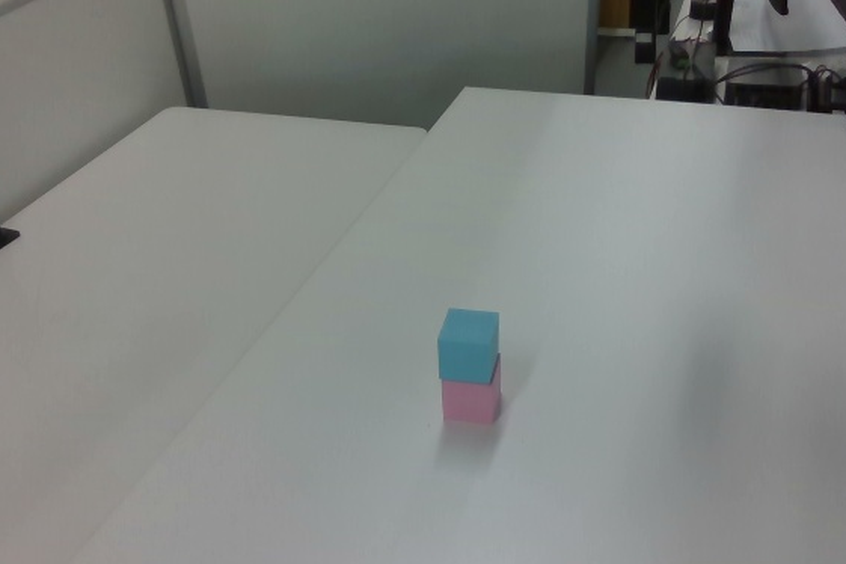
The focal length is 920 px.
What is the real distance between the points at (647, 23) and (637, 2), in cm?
2.4
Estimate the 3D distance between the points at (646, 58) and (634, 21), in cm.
4.8
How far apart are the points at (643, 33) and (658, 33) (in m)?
0.107
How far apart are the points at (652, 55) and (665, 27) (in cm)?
9.3
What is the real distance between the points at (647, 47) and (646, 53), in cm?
0.7
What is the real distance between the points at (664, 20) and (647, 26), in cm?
12.2
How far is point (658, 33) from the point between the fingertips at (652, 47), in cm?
4.4
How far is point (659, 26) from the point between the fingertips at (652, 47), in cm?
4.5
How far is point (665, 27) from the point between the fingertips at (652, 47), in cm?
4.5
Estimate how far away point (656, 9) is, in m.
0.972
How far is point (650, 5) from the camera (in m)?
0.947
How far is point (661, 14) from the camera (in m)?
1.060
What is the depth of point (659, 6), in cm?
97.2
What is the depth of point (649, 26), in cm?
95.7
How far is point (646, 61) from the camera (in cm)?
100.0
